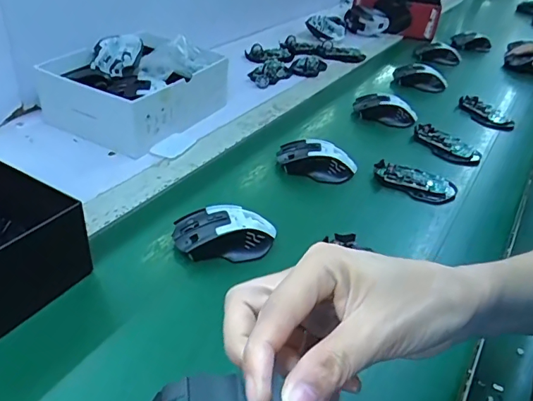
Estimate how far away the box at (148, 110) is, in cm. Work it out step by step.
Edge pixels: (39, 102), (226, 99)
True size ≈ 29.9 cm
Apparent size = √((226 - 39)² + (102 - 99)²) = 187 px
Focal length ≈ 470 px
Distance from the camera = focal length × true size / apparent size = 470 × 29.9 / 187 = 75.1 cm
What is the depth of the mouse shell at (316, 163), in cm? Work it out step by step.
Edge pixels: (277, 151), (356, 171)
True size ≈ 11.4 cm
Apparent size = √((356 - 277)² + (171 - 151)²) = 81 px
Distance from the camera = focal length × true size / apparent size = 470 × 11.4 / 81 = 66.1 cm
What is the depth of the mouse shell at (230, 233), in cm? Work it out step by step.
Edge pixels: (172, 233), (277, 233)
True size ≈ 11.6 cm
Apparent size = 277 - 172 = 105 px
Distance from the camera = focal length × true size / apparent size = 470 × 11.6 / 105 = 51.9 cm
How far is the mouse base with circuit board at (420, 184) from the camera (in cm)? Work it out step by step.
Edge pixels: (373, 169), (455, 196)
True size ≈ 12.0 cm
Apparent size = √((455 - 373)² + (196 - 169)²) = 86 px
Distance from the camera = focal length × true size / apparent size = 470 × 12.0 / 86 = 65.6 cm
